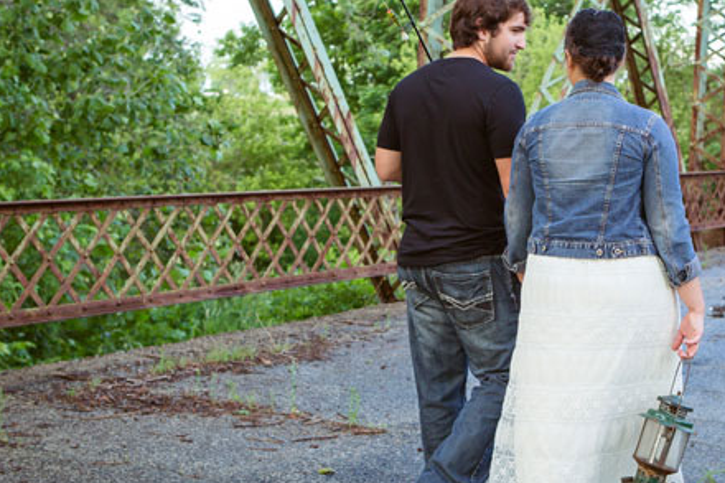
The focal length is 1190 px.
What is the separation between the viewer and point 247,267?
855 cm

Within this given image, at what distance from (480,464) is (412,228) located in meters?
0.78

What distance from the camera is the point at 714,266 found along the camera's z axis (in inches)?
526

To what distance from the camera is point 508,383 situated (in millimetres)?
3672

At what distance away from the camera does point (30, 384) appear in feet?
22.0

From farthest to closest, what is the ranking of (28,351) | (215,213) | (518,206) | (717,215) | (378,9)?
(378,9) → (717,215) → (28,351) → (215,213) → (518,206)

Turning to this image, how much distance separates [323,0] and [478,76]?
19052mm

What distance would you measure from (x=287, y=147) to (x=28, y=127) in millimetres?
17597

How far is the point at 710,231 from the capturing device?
1658cm

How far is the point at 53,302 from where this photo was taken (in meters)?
7.22

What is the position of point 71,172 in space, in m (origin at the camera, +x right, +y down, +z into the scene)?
(-2.84, -0.68, 11.88)

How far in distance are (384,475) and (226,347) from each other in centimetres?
313

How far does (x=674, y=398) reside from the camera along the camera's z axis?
3357 millimetres

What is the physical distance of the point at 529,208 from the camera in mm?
3493

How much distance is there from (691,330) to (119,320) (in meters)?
12.1

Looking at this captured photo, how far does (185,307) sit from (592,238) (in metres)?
14.2

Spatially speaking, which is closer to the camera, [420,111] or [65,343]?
[420,111]

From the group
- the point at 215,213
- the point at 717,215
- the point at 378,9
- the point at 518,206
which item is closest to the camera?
the point at 518,206

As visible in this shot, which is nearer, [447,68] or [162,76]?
[447,68]

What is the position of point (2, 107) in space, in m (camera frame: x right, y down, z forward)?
(-3.05, -1.14, 10.33)

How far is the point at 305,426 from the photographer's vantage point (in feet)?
19.1

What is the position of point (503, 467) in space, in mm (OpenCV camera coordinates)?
(416, 664, 3516)

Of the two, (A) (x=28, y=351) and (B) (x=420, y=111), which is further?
(A) (x=28, y=351)
